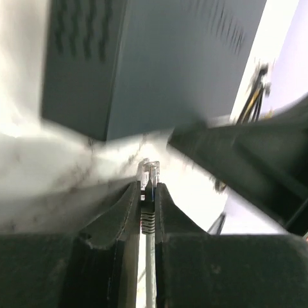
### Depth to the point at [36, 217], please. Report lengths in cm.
Roughly 8.9 cm

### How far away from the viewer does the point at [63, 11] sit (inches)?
Roughly 2.4 in

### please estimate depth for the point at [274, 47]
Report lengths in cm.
Roughly 48.4 cm

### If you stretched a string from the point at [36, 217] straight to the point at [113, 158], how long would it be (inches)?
Roughly 1.7 in

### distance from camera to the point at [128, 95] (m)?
Roughly 0.066 m

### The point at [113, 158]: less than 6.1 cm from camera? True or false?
False

